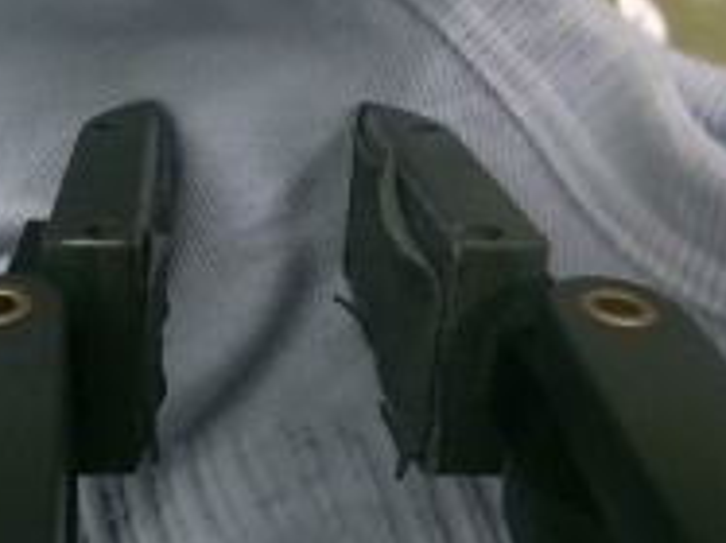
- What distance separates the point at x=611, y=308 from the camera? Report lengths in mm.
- Close to 82 mm.
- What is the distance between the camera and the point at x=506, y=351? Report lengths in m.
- Looks like 0.085 m.
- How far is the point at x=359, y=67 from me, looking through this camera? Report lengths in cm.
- It's roughly 11.4 cm from the lens.
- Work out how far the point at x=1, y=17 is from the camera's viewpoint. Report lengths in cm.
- I'd estimate 10.4 cm.
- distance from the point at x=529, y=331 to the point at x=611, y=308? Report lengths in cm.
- Close to 0.7 cm.
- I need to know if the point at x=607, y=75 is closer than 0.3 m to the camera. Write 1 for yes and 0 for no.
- 1
